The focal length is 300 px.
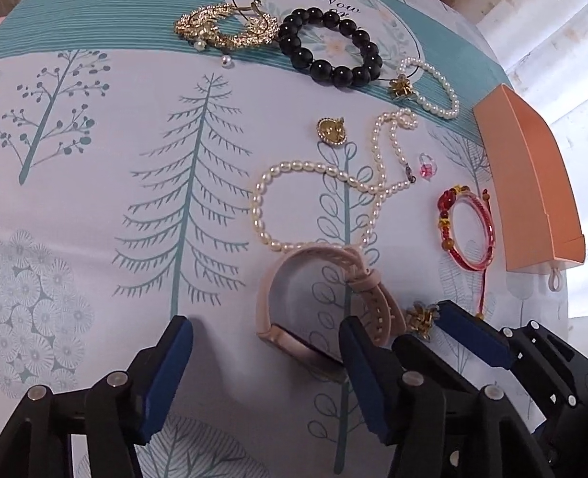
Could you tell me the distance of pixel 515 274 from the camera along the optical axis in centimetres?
20.6

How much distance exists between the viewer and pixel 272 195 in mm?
150

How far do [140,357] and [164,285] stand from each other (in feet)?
0.149

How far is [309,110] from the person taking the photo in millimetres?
172

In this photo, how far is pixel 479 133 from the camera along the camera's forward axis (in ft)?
0.783

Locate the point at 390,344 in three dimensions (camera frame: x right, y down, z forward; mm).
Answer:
(54, 58, 148)

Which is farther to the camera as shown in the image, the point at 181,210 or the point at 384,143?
the point at 384,143

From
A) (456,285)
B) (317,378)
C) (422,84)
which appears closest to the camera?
(317,378)

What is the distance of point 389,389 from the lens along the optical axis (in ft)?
0.246

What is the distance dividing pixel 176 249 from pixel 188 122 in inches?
2.80

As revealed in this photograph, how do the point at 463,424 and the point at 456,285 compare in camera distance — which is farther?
the point at 456,285

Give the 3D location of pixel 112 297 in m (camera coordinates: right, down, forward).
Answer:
(-0.082, 0.027, 0.113)

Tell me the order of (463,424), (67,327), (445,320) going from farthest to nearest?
(445,320), (67,327), (463,424)

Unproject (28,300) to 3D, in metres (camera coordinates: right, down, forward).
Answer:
(-0.127, 0.030, 0.097)

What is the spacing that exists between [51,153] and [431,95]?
29.2cm

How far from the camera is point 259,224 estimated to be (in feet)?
0.469

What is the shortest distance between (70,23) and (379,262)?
0.290m

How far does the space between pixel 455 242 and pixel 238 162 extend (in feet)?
0.483

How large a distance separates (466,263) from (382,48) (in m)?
0.198

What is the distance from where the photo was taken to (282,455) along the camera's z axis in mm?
119

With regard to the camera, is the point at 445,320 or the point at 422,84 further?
the point at 422,84

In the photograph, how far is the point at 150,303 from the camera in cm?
11.9

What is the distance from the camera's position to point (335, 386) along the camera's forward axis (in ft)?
0.447
